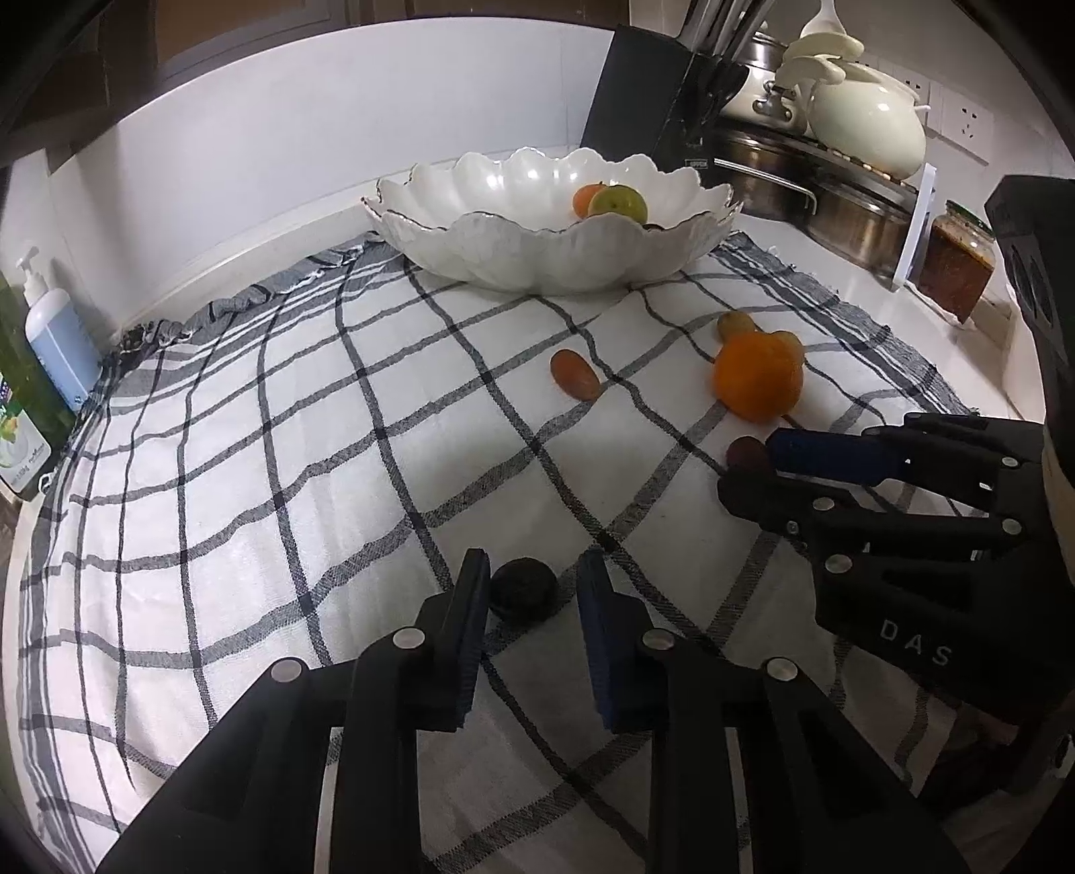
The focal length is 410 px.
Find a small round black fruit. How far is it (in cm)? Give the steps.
Location: (524, 583)
Opposite edges: (523, 557), (523, 624)
Apparent size = 624 - 557 = 67 px
Physical size ≈ 2.1 cm
Distance = focal length * physical size / apparent size = 410 * 2.1 / 67 = 12.9 cm
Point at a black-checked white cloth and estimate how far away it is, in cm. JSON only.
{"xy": [289, 465], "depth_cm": 17.3}
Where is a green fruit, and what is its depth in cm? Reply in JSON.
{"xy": [617, 198], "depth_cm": 27.5}
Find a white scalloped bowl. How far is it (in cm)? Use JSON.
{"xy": [487, 222], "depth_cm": 18.0}
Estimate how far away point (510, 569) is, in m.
0.13
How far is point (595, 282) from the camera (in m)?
0.23
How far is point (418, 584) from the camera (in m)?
0.14
